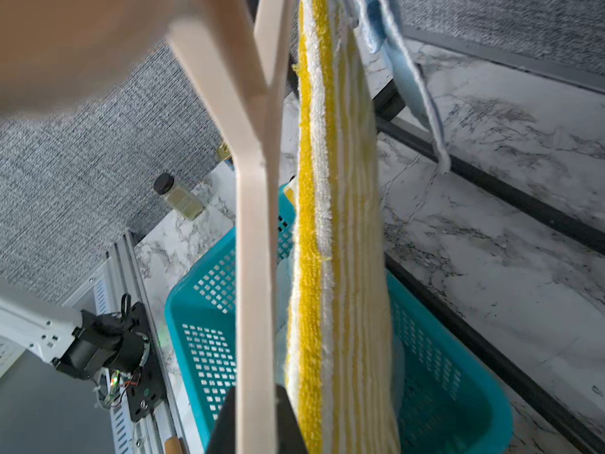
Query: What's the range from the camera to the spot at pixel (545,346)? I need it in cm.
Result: Its depth is about 38.8 cm.
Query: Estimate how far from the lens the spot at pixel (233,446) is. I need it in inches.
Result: Somewhere near 2.8 in.
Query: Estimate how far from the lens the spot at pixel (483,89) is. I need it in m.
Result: Maybe 0.561 m.
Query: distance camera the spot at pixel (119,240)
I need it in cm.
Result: About 79.6 cm from the camera.
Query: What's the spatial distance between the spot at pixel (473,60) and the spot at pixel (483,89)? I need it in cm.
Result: Just about 6.8 cm.
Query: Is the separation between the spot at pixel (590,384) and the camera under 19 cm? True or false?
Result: false
